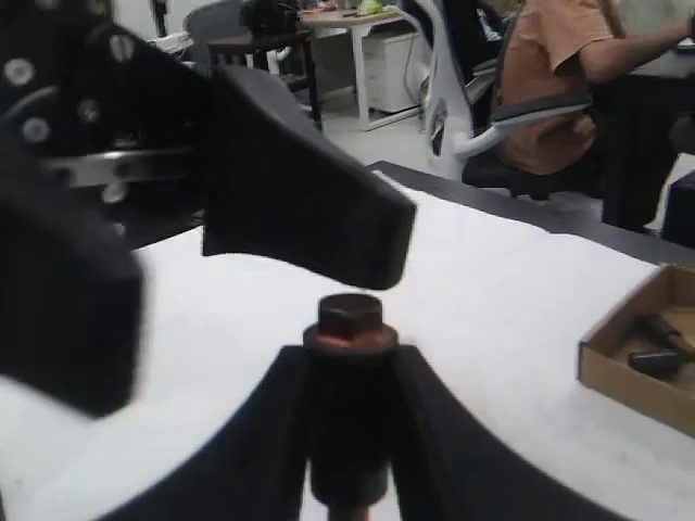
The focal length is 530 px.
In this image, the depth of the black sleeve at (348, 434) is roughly 10.7 cm.
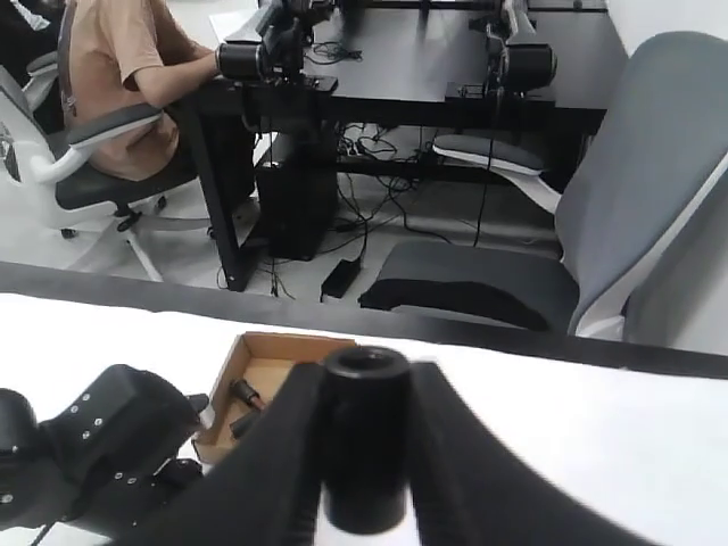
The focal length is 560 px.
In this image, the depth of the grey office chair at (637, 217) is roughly 84.9 cm.
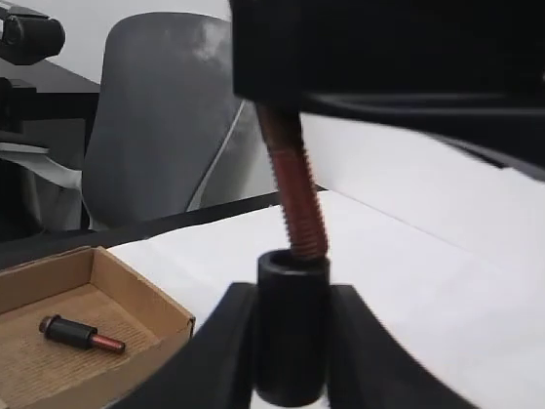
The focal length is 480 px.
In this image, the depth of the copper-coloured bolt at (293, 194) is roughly 10.7 cm.
